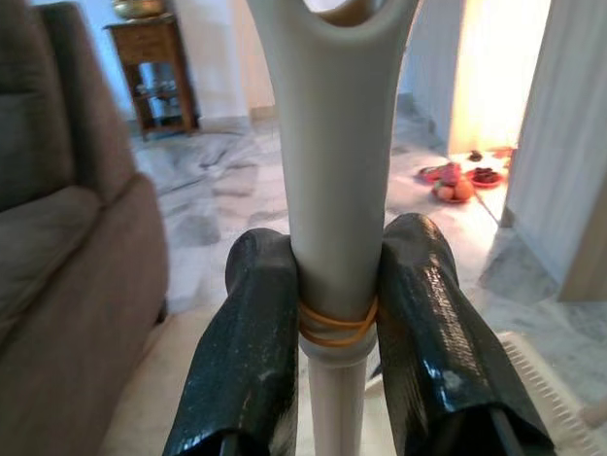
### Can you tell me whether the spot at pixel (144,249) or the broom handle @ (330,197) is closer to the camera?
the broom handle @ (330,197)

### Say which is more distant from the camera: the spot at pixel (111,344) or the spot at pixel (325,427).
the spot at pixel (111,344)

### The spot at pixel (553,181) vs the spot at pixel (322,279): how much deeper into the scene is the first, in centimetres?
99 cm

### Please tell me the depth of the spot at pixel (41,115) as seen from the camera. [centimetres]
79 cm

